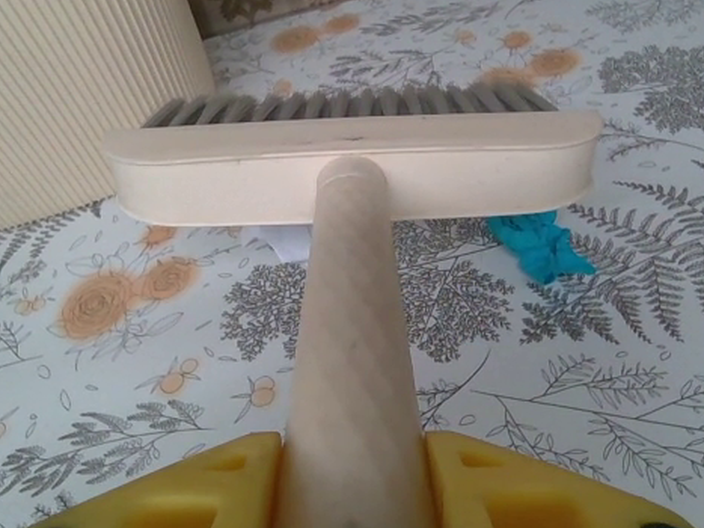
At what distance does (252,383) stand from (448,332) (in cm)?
9.4

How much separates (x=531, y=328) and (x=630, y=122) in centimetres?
15.4

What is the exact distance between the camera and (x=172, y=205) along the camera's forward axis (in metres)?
0.176

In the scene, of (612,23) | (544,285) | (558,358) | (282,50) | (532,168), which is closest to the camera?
(532,168)

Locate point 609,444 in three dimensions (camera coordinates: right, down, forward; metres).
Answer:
(0.099, 0.069, 0.230)

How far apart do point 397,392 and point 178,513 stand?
0.036 metres

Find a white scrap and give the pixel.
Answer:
(288, 242)

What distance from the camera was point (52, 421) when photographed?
0.284m

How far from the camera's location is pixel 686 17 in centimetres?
39.1

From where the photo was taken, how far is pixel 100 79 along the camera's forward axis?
321 mm

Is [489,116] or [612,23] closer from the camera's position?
[489,116]

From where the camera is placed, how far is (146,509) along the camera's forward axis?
0.075 m

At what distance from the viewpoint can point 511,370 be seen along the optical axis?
0.842ft

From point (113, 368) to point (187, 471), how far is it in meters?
0.239

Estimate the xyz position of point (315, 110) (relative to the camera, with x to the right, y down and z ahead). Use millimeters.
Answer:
(-13, -54, 204)

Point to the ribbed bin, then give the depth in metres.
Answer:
(8, 24), 0.279 metres

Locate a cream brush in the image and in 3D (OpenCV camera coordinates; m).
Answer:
[356,162], at (0.001, -0.029, 0.165)

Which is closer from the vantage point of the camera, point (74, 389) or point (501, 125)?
point (501, 125)

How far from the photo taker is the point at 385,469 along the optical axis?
3.13 inches

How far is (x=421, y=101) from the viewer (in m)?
0.209

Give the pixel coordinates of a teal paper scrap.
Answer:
[541, 245]
